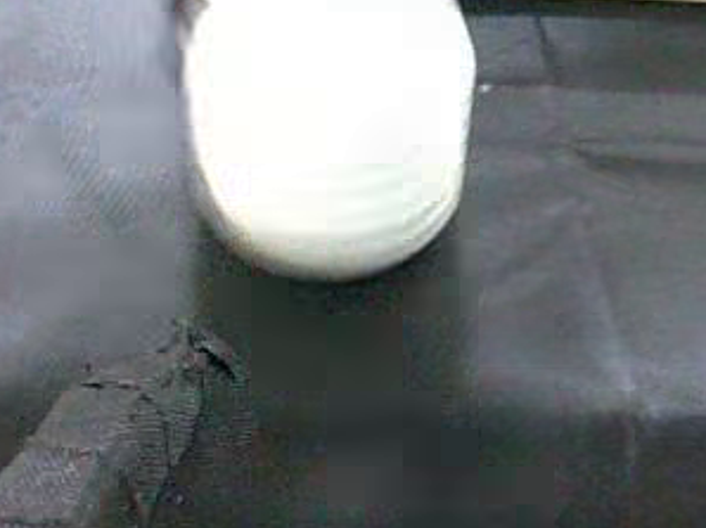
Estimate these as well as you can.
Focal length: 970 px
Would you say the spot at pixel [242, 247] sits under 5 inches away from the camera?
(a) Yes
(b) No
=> b
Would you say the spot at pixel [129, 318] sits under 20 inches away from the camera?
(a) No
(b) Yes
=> b
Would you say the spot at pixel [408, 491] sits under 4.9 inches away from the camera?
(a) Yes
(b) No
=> b
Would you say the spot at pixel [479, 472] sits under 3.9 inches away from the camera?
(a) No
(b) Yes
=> a
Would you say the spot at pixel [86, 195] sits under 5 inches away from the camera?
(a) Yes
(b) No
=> b
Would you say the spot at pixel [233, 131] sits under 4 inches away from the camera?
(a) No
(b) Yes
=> a
